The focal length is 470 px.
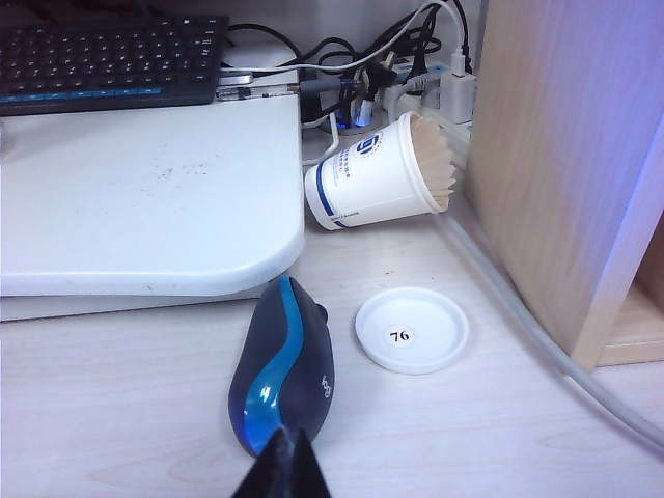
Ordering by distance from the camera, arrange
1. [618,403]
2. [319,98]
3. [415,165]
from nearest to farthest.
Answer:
[618,403] → [415,165] → [319,98]

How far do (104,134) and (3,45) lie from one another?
0.736 ft

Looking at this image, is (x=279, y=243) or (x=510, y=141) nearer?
(x=279, y=243)

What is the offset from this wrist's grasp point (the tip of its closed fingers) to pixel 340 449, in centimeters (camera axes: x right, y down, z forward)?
(1.0, 6.4, 14.1)

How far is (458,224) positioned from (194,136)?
23.1 cm

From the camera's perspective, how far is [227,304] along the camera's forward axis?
32.0 cm

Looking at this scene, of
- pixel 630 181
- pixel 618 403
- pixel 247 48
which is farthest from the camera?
pixel 247 48

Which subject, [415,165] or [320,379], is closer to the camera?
[320,379]

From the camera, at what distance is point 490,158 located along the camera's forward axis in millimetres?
346

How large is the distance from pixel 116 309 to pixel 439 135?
25.5cm

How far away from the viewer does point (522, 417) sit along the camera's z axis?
24.5 cm

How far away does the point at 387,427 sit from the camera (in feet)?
0.802

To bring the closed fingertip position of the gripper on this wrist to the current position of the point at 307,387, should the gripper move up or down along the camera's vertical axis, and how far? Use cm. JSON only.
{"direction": "down", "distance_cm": 2.7}

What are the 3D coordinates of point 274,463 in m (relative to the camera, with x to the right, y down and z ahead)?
(-0.011, 0.037, 0.081)

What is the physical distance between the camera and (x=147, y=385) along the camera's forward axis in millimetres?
272

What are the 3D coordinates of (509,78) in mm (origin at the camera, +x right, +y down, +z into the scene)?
(109, -108, 302)

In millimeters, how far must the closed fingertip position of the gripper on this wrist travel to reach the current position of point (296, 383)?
119

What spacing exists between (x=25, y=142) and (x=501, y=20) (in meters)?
0.394

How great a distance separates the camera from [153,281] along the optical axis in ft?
0.869

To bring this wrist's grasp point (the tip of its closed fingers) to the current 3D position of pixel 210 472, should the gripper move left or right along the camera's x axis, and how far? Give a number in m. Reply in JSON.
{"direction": "left", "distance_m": 0.053}

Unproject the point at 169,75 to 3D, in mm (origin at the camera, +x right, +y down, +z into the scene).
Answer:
(-164, -167, 461)

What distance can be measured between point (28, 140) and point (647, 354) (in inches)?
19.36

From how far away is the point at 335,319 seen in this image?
1.006 feet

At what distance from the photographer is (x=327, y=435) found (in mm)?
243

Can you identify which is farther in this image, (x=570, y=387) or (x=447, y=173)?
(x=447, y=173)

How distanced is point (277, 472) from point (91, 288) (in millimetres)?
232

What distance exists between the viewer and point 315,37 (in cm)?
62.6
